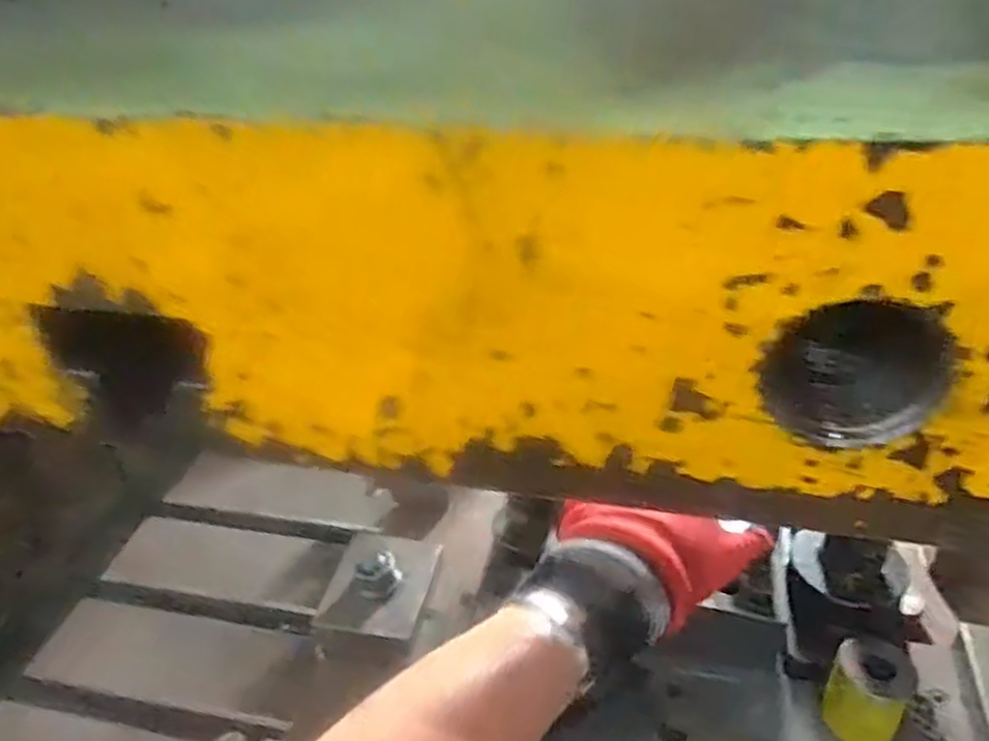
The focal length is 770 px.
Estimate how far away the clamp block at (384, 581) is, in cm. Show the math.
Opposite edges: (393, 536), (362, 636)
Actual size ≈ 8.7 cm
Apparent size = √((393 − 362)² + (636 − 536)²) = 105 px
Depth = focal length × actual size ÷ apparent size = 770 × 8.7 ÷ 105 = 63.8 cm
